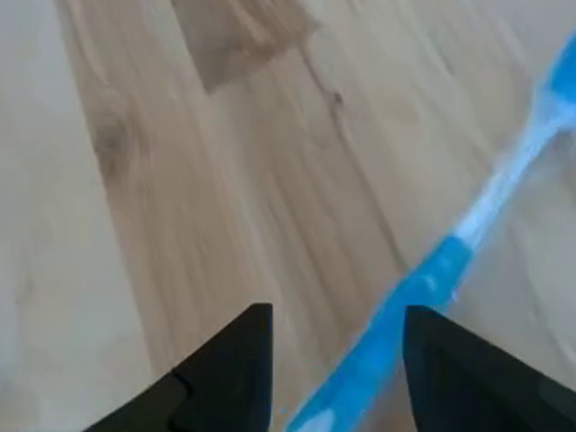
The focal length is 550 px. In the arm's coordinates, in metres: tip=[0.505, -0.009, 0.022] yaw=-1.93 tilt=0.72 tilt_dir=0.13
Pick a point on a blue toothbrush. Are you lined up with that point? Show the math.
Blue toothbrush: at (488, 216)
Spot straight below the gripper: (373, 336)
Offset right in the image: about 0.029 m
Offset up in the image: about 0.028 m
Image right, in the arm's axes = (cos(yaw), sin(yaw)) = (cos(-1.93), sin(-1.93)) = (-0.352, -0.936)
Image up, in the arm's axes = (-sin(yaw), cos(yaw)) = (0.936, -0.352)
Move = offset right * image right + offset up * image up = 0.029 * (-0.352, -0.936) + 0.028 * (0.936, -0.352) = (0.016, -0.037) m
New position = tip + move = (0.505, -0.009) + (0.016, -0.037) = (0.521, -0.046) m
Length of the move = sqrt(0.016^2 + (-0.037)^2) = 0.040 m
Lined up (within 0.02 m)? 0.040 >= 0.02, so no
